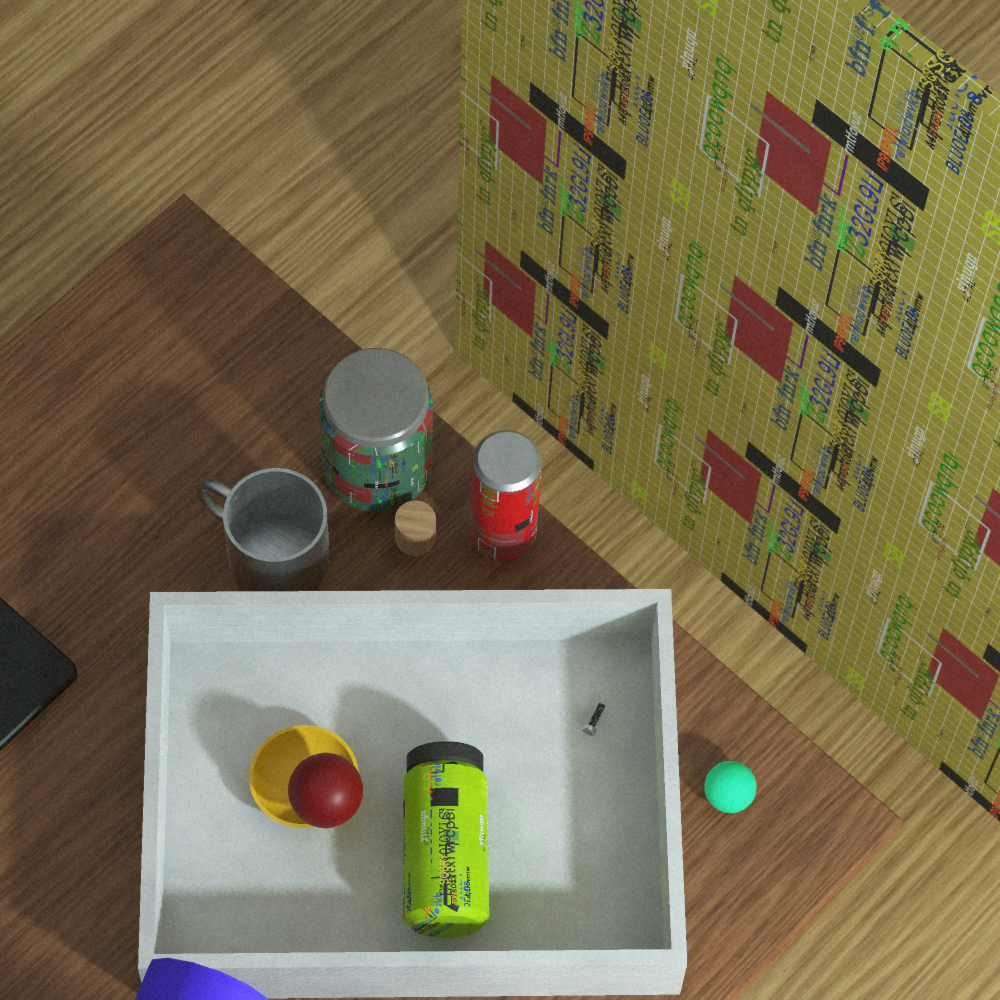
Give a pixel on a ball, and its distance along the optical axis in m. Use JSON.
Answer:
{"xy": [325, 790], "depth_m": 2.475}

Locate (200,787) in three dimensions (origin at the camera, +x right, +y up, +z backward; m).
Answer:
(-0.230, -0.221, -2.552)

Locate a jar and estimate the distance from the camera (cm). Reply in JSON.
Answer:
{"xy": [445, 840], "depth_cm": 247.0}

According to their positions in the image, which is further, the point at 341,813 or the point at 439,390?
the point at 439,390

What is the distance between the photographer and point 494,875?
99.45 inches

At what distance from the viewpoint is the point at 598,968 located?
2.431 meters

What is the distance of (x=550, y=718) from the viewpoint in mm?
2583

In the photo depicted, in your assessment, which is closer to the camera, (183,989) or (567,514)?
(183,989)

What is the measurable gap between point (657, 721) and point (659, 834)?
0.087 metres

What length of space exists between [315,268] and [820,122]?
1.070 metres

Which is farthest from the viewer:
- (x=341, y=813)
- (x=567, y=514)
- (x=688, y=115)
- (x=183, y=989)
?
(x=567, y=514)

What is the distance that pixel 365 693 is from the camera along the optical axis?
258.9 cm

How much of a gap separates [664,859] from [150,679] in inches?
16.18

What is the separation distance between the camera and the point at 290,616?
2.562 m

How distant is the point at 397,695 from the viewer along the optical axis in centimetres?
258.9

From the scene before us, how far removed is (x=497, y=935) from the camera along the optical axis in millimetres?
2505

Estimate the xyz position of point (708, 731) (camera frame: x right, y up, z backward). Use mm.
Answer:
(162, -180, -2585)

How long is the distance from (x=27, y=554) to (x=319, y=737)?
286 millimetres

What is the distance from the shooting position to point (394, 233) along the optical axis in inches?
143.47
